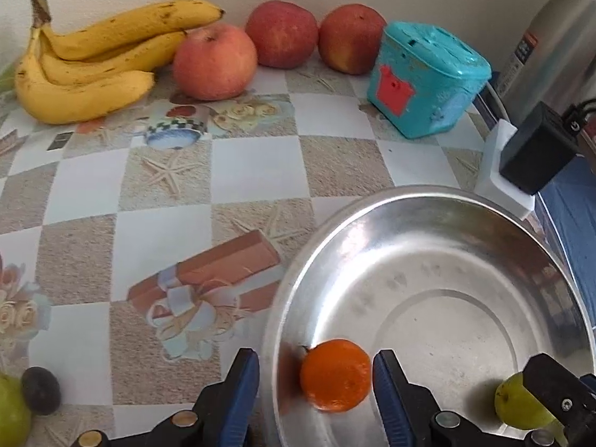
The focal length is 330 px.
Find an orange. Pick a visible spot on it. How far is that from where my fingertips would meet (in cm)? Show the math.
Where the fingertips would meet: pixel (311, 356), depth ~ 13.1 cm
Orange: pixel (335, 376), depth ~ 14.5 cm
Forward = object depth - fingertip depth = 14.5 - 13.1 = 1.4 cm
Right of the fingertips ~ 1.1 cm
Down from the fingertips ~ 1.4 cm
Distance = sqrt(forward**2 + right**2 + down**2) = sqrt(1.4**2 + 1.1**2 + 1.4**2) = 2.3 cm
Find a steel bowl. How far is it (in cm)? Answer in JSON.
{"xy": [440, 236], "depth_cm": 21.3}
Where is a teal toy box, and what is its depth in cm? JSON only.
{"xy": [423, 79], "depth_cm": 20.6}
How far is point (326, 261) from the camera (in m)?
0.173
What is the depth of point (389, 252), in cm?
20.4
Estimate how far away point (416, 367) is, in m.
0.182
